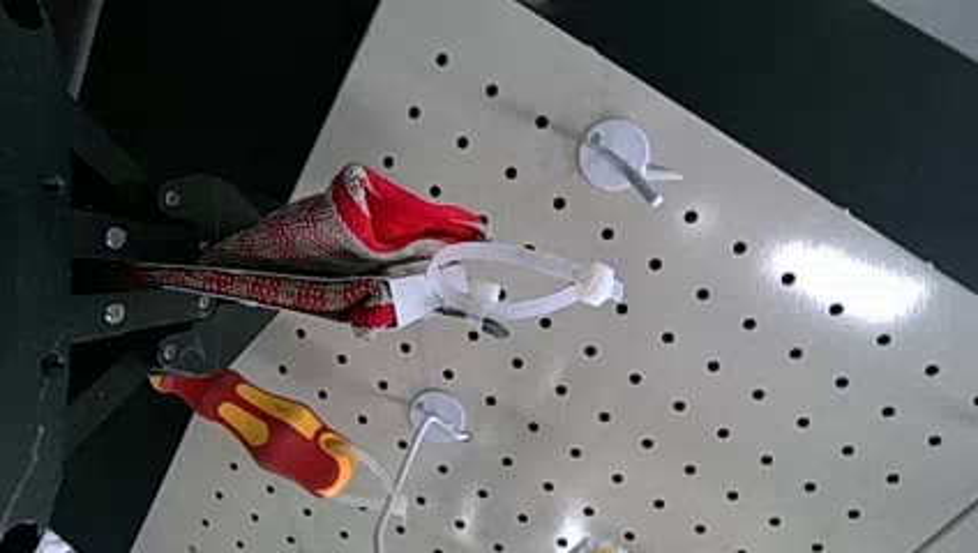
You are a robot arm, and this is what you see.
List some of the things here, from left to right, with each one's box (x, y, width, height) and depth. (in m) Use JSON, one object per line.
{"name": "white pegboard", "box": [136, 0, 842, 553], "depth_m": 0.259}
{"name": "white peg hook", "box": [579, 120, 106, 87], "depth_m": 0.239}

